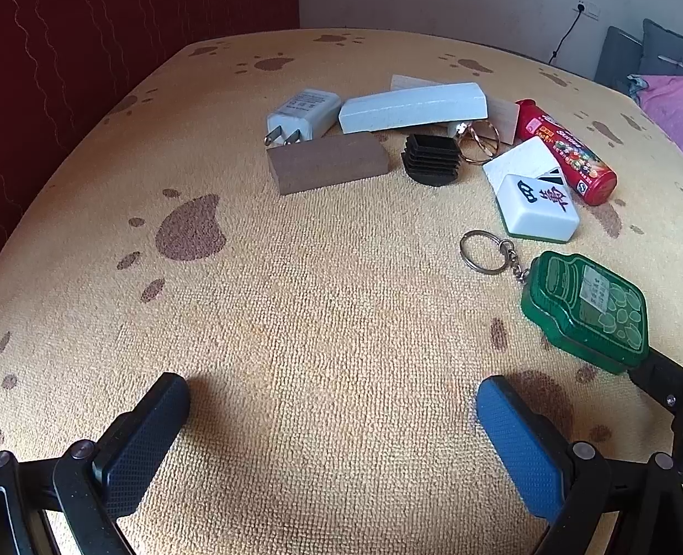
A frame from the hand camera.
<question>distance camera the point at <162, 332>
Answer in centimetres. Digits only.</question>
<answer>11.9</answer>
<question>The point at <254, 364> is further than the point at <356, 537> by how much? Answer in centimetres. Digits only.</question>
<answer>3.3</answer>
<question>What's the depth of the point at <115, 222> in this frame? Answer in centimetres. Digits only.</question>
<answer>15.5</answer>
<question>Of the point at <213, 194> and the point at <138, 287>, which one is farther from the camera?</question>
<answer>point at <213, 194></answer>
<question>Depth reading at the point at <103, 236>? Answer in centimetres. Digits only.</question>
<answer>14.9</answer>
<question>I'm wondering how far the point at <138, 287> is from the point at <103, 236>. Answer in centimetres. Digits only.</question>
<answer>5.0</answer>
